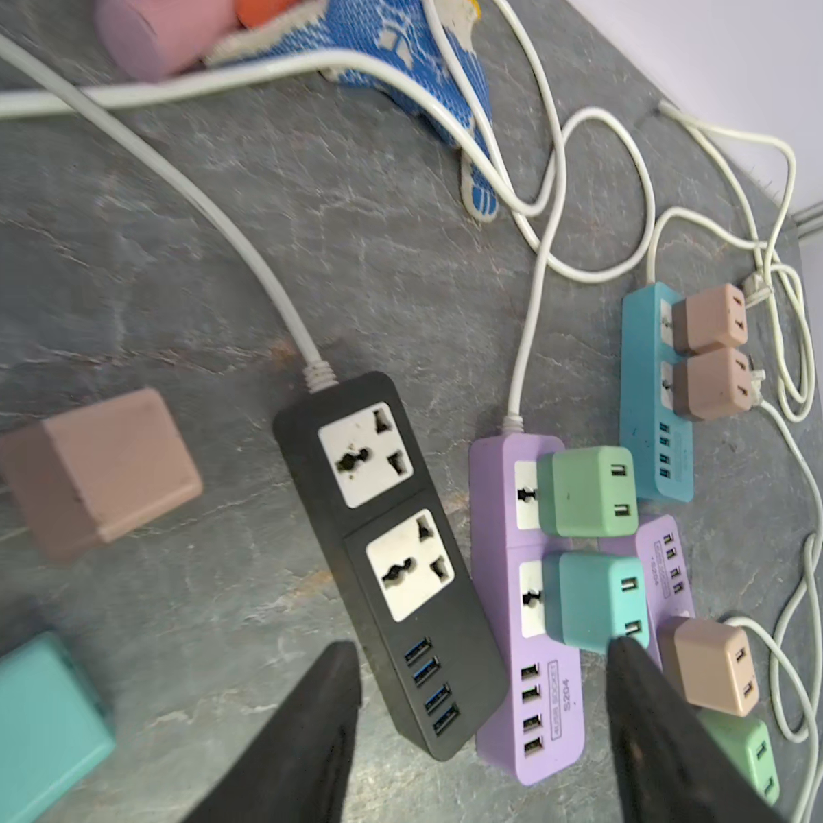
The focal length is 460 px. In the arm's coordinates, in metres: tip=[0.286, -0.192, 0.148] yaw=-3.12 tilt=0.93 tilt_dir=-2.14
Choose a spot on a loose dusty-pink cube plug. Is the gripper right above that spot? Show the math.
Loose dusty-pink cube plug: at (96, 474)
Spot straight below the gripper: (280, 602)
Offset right in the image ≈ -0.068 m
Offset up in the image ≈ 0.043 m
Image right, in the arm's axes = (cos(yaw), sin(yaw)) = (cos(-3.12), sin(-3.12)) = (-1.000, -0.022)
Image up, in the arm's axes = (-sin(yaw), cos(yaw)) = (0.022, -1.000)
Move = offset right × image right + offset up × image up = -0.068 × (-1.000, -0.022) + 0.043 × (0.022, -1.000) = (0.069, -0.042) m
Goal = tip + move = (0.286, -0.192) + (0.069, -0.042) = (0.355, -0.234) m
Distance to move = √(0.069² + (-0.042)²) = 0.081 m
Lined up (within 0.02 m)? 0.081 ≥ 0.02, so no
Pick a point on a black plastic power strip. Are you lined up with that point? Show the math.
Black plastic power strip: at (377, 516)
Spot straight below the gripper: (280, 602)
Offset right in the image ≈ 0.028 m
Offset up in the image ≈ 0.033 m
Image right, in the arm's axes = (cos(yaw), sin(yaw)) = (cos(-3.12), sin(-3.12)) = (-1.000, -0.022)
Image up, in the arm's axes = (-sin(yaw), cos(yaw)) = (0.022, -1.000)
Move = offset right × image right + offset up × image up = 0.028 × (-1.000, -0.022) + 0.033 × (0.022, -1.000) = (-0.027, -0.034) m
Goal = tip + move = (0.286, -0.192) + (-0.027, -0.034) = (0.259, -0.226) m
Distance to move = √((-0.027)² + (-0.034)²) = 0.043 m
Lined up (within 0.02 m)? 0.043 ≥ 0.02, so no
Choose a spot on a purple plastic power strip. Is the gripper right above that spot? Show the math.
Purple plastic power strip: at (549, 705)
Spot straight below the gripper: (280, 602)
Offset right in the image ≈ 0.128 m
Offset up in the image ≈ -0.053 m
Image right, in the arm's axes = (cos(yaw), sin(yaw)) = (cos(-3.12), sin(-3.12)) = (-1.000, -0.022)
Image up, in the arm's axes = (-sin(yaw), cos(yaw)) = (0.022, -1.000)
Move = offset right × image right + offset up × image up = 0.128 × (-1.000, -0.022) + (-0.053) × (0.022, -1.000) = (-0.129, 0.050) m
Goal = tip + move = (0.286, -0.192) + (-0.129, 0.050) = (0.157, -0.142) m
Distance to move = √((-0.129)² + 0.050²) = 0.138 m
Lined up (within 0.02 m)? 0.138 ≥ 0.02, so no
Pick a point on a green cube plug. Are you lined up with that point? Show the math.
Green cube plug: at (588, 491)
Spot straight below the gripper: (280, 602)
Offset right in the image ≈ 0.119 m
Offset up in the image ≈ 0.044 m
Image right, in the arm's axes = (cos(yaw), sin(yaw)) = (cos(-3.12), sin(-3.12)) = (-1.000, -0.022)
Image up, in the arm's axes = (-sin(yaw), cos(yaw)) = (0.022, -1.000)
Move = offset right × image right + offset up × image up = 0.119 × (-1.000, -0.022) + 0.044 × (0.022, -1.000) = (-0.118, -0.047) m
Goal = tip + move = (0.286, -0.192) + (-0.118, -0.047) = (0.168, -0.239) m
Distance to move = √((-0.118)² + (-0.047)²) = 0.127 m
Lined up (within 0.02 m)? 0.127 ≥ 0.02, so no
